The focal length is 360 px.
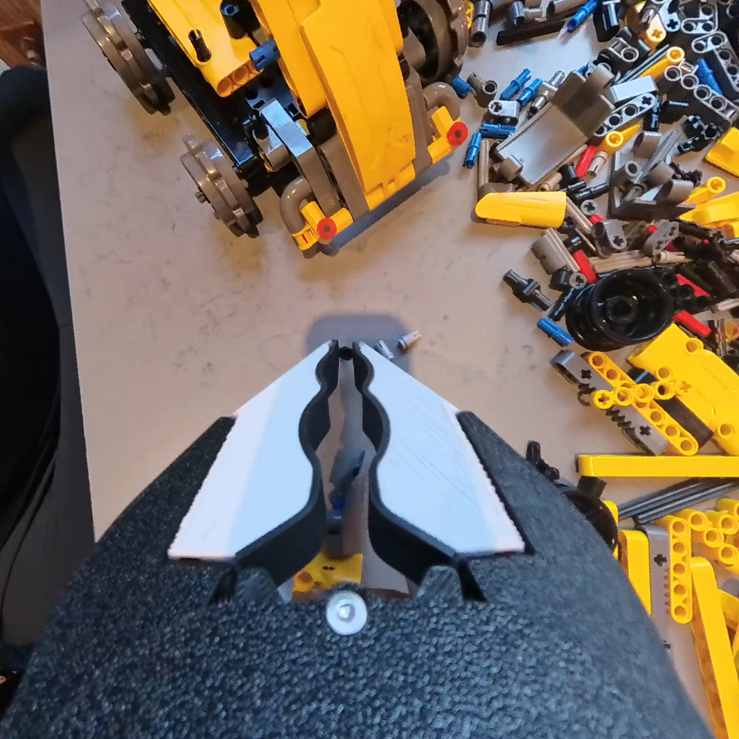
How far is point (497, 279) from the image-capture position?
0.560 feet

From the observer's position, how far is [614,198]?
169mm

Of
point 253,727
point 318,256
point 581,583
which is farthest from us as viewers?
point 318,256

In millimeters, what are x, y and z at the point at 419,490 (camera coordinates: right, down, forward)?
(10, 25, 75)

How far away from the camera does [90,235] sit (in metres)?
0.174

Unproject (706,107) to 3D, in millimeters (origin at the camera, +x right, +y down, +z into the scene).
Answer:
(148, -115, 172)

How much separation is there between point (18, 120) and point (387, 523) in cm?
42.3

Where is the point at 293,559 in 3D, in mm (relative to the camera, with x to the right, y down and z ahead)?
(-15, 37, 68)

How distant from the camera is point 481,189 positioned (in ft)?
0.563

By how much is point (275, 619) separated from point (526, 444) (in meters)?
0.139

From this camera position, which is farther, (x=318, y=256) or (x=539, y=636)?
(x=318, y=256)

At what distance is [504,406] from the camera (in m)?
0.163

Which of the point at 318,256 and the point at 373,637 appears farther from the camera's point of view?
the point at 318,256

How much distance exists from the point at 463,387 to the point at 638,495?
8.5 centimetres

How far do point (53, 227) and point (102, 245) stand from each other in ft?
0.474

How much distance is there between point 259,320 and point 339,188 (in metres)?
0.067

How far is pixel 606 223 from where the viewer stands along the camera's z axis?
0.526 ft

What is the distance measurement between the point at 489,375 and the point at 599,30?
17.3 cm

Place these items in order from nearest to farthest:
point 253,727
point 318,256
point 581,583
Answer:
point 253,727 → point 581,583 → point 318,256

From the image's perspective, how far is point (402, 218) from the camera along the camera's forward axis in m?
0.175

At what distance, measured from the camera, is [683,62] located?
0.576ft

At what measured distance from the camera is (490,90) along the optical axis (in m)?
0.179

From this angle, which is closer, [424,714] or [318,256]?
[424,714]
